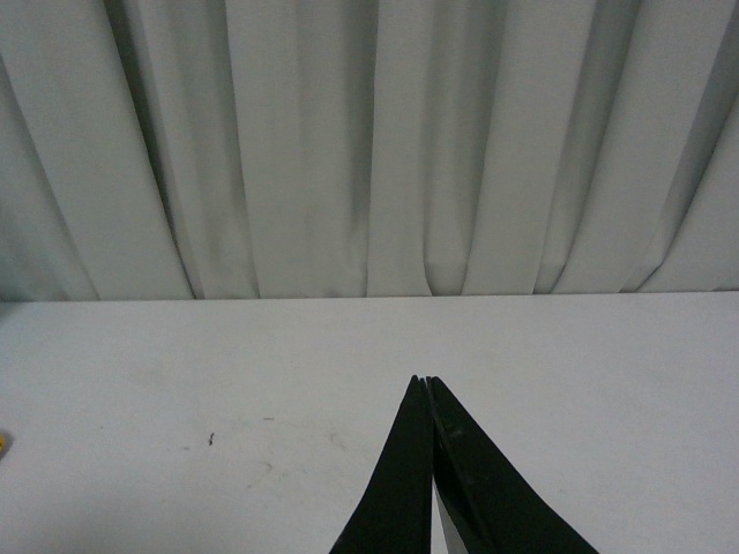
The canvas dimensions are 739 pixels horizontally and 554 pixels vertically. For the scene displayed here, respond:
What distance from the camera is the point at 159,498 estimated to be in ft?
1.216

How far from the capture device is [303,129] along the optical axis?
1.585 feet

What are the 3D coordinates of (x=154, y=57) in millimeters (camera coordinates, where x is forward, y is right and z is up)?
(439, -208, 217)

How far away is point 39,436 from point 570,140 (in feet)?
2.020

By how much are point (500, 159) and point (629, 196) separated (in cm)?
16.3

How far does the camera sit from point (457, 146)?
1.661 feet

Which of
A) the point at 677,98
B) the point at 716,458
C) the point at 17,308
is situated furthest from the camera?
the point at 17,308

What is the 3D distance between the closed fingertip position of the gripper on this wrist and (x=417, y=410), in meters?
0.016

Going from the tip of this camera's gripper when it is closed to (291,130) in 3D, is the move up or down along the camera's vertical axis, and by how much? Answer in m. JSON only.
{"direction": "up", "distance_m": 0.181}

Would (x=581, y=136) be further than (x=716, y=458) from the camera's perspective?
Yes

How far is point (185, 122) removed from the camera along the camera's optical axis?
482 mm

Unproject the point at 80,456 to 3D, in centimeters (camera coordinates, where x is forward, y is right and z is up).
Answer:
(40.7, -25.9, -15.6)

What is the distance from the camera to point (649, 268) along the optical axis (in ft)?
1.988

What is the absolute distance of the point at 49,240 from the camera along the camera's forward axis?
0.578m

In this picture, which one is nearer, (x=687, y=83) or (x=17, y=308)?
(x=687, y=83)

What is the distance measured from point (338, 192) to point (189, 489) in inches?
13.11

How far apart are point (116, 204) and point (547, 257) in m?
0.535

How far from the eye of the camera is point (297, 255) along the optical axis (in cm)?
58.0

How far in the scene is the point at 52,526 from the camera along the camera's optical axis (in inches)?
13.82

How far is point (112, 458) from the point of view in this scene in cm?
40.5

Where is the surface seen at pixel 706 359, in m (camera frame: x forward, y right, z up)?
(0.513, 0.379, -0.087)

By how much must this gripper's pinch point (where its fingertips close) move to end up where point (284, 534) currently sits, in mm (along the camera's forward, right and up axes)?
(241, -72, -167)

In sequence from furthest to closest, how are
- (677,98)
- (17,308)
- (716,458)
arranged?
(17,308) > (677,98) > (716,458)

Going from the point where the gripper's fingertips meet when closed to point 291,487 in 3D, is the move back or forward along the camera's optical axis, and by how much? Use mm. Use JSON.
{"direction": "forward", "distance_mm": 277}

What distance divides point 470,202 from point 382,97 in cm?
16.7

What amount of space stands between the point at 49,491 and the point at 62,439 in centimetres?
5.9

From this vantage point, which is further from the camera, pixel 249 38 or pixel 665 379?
pixel 665 379
